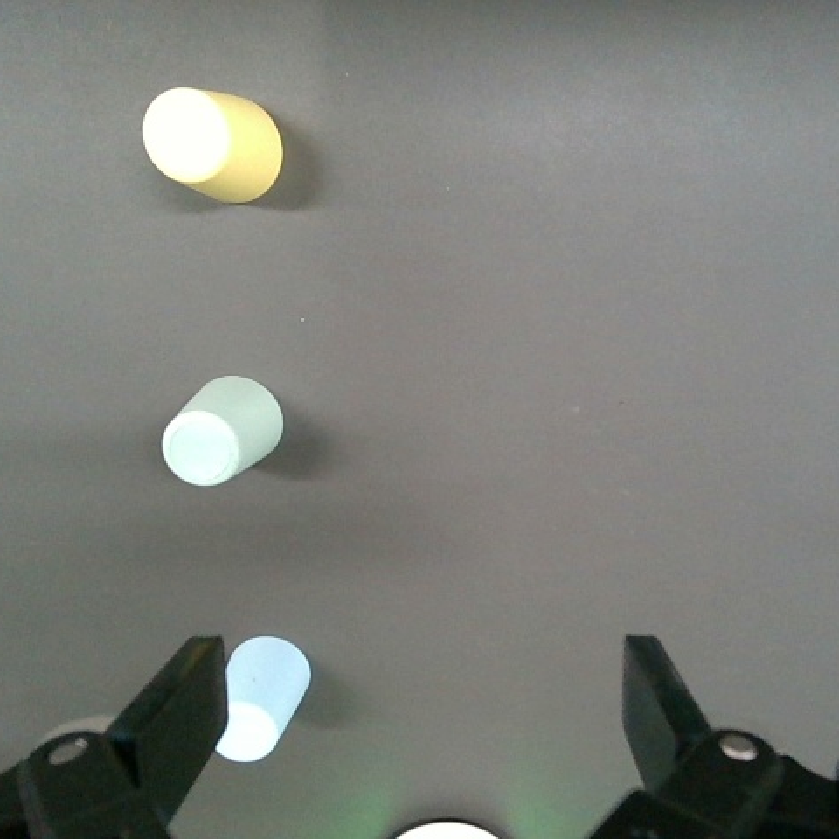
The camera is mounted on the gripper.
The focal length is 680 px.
Side to side, the width of the yellow cup is about 6.6 centimetres.
Based on the photo, the length of the yellow cup is estimated at 10.2 centimetres.
From where the picture was taken, the yellow cup is about 42.3 centimetres away.
